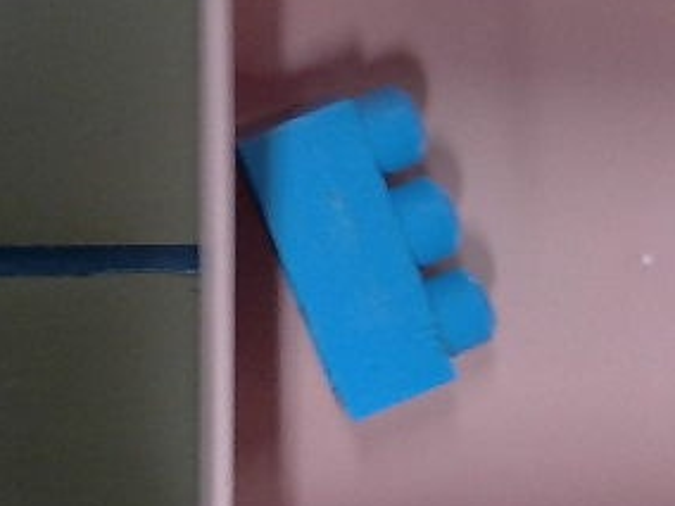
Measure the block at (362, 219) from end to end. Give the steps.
Physical span ≈ 9.3 cm
Edge pixels: (319, 110), (429, 388)
Span in pixels = √((429 - 319)² + (388 - 110)²) = 299 px
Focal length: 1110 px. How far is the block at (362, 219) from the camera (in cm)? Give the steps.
Depth = focal length · physical span / span in pixels = 1110 · 9.3 / 299 = 34.5 cm
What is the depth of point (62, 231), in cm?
35.7
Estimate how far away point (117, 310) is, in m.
0.365
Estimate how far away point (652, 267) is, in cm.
39.0
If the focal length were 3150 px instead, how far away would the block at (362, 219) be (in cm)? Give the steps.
Depth = focal length · physical span / span in pixels = 3150 · 9.3 / 299 = 98.0 cm
